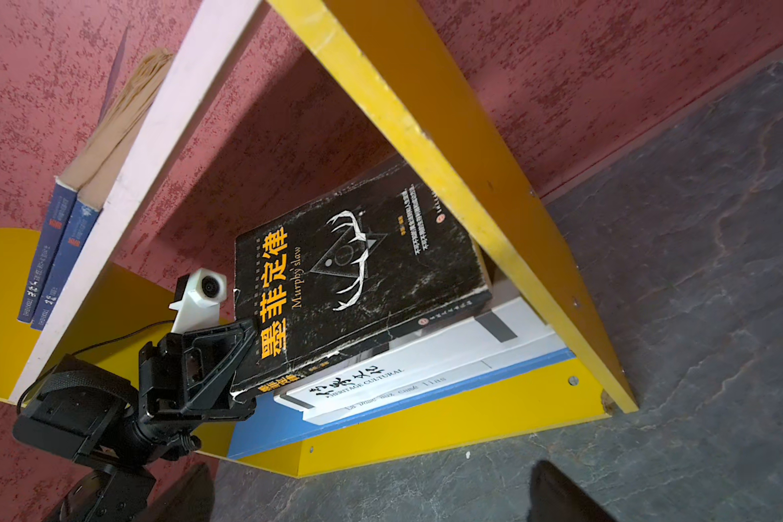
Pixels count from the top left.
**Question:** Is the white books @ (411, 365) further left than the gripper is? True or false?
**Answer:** false

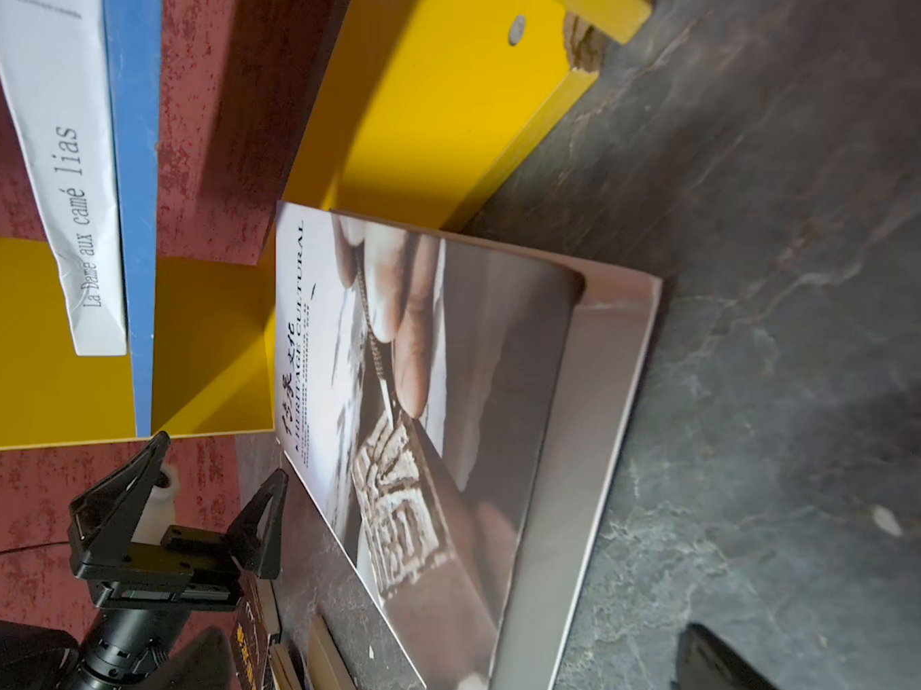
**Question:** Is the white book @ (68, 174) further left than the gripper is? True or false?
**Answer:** true

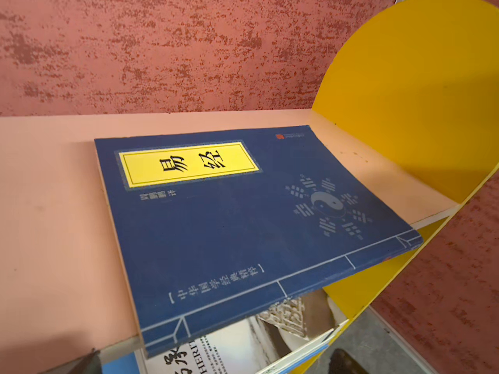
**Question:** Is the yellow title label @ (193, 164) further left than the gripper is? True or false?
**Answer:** true

